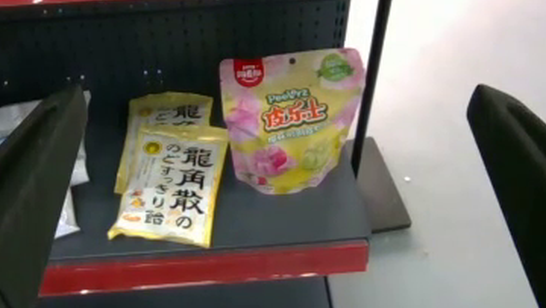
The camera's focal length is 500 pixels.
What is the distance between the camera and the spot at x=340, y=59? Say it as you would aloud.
Twenty-three inches
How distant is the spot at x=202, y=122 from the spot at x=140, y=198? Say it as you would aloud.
Seven inches
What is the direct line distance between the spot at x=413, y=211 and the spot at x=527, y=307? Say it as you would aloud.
Thirteen inches
